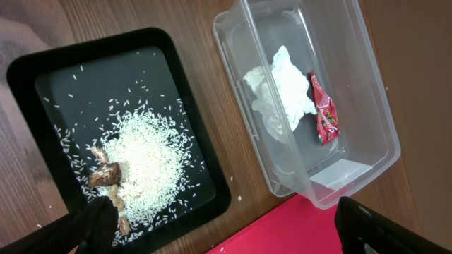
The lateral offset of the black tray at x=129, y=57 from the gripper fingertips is 14 cm left.
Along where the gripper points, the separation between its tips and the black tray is 26 cm.
